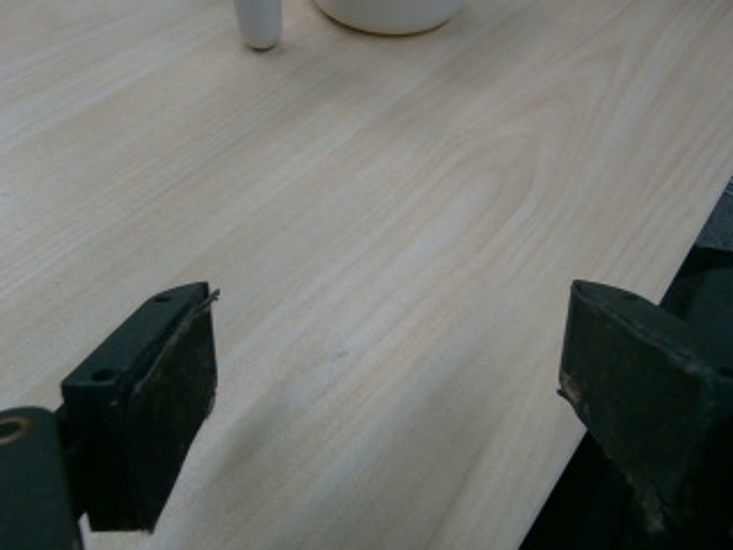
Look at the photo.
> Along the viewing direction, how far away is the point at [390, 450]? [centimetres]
11.9 cm
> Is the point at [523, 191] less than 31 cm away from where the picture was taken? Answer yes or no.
yes
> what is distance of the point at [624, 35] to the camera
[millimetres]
224 mm
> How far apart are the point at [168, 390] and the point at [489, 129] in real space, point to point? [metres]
0.152 m
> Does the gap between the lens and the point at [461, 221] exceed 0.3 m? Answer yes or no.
no
